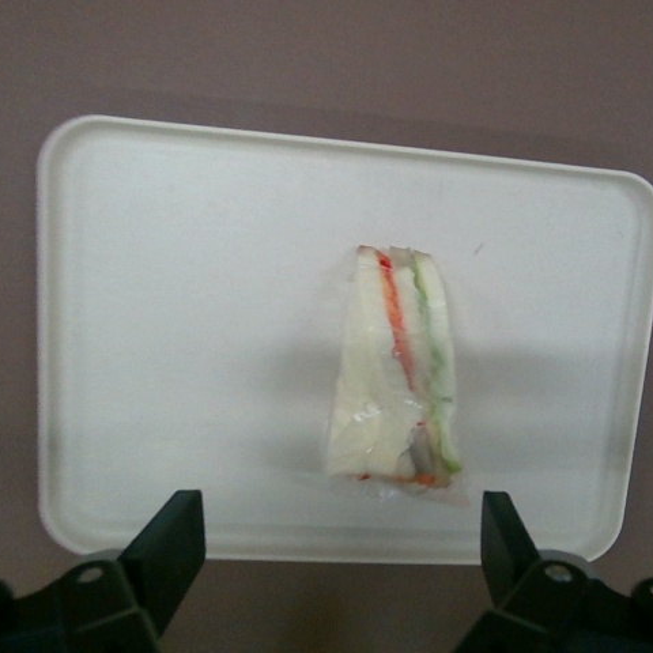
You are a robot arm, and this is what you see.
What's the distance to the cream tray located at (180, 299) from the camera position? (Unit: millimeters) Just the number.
318
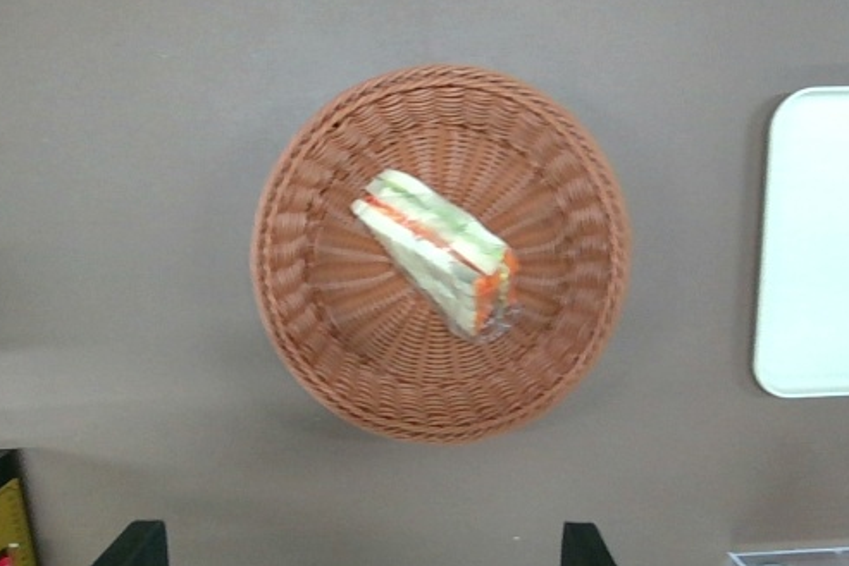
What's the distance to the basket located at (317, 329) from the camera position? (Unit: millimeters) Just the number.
558
